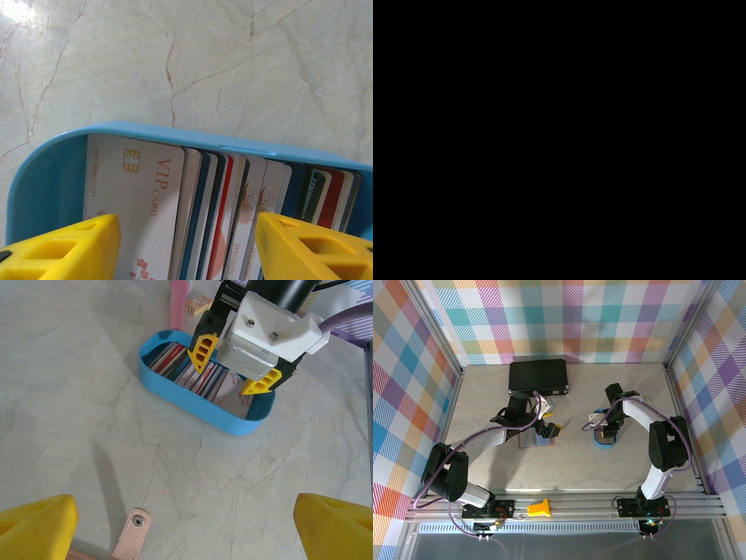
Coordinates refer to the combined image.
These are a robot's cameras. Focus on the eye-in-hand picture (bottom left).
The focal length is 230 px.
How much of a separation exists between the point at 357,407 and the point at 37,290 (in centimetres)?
60.2

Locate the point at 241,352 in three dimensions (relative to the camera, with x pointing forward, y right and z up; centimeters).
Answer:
(16.5, 4.3, 4.9)

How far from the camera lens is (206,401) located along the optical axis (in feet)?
0.90

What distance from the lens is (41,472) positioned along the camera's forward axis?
23.2cm

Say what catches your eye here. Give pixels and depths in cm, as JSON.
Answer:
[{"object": "tan leather strap", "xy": [131, 537], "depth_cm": 21.0}, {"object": "pale marbled counter", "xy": [87, 426], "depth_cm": 27.1}]

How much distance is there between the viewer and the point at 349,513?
7.2cm

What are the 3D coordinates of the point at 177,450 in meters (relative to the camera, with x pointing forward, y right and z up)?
(0.280, -0.007, -0.036)

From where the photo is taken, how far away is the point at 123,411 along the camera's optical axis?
0.966 feet

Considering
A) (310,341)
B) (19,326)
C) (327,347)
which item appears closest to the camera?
(310,341)

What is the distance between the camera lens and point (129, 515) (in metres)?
0.21

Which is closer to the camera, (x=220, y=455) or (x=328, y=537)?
(x=328, y=537)

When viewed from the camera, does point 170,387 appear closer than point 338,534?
No

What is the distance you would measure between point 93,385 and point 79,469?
0.391ft

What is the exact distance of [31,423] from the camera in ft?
0.85

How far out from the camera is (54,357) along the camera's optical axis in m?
0.32

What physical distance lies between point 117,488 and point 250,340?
0.625 feet

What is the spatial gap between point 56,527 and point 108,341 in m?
0.33

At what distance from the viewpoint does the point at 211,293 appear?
0.52 m
